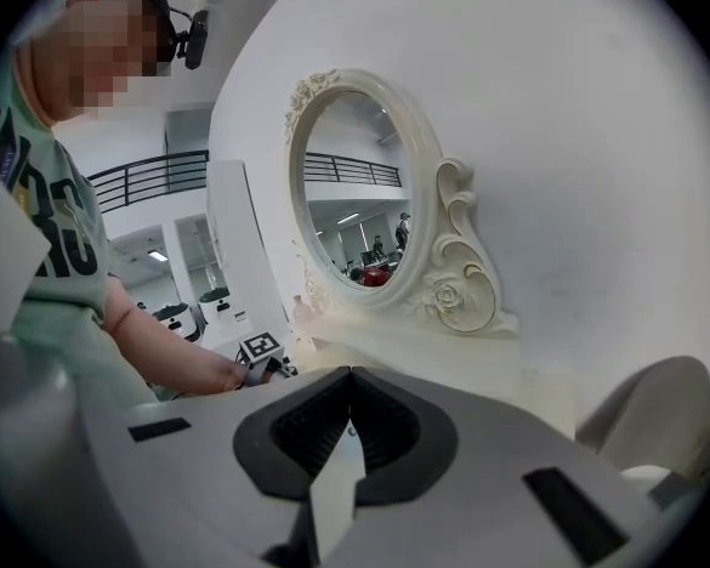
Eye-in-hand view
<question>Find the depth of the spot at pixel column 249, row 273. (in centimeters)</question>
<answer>109.8</answer>
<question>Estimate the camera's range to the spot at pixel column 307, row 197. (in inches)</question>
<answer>24.4</answer>
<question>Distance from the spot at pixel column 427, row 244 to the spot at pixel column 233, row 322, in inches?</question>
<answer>71.2</answer>
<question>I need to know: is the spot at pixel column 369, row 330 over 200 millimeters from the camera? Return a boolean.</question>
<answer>True</answer>
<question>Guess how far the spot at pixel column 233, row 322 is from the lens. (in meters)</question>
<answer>1.526</answer>
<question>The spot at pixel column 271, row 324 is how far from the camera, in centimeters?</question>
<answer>118.0</answer>
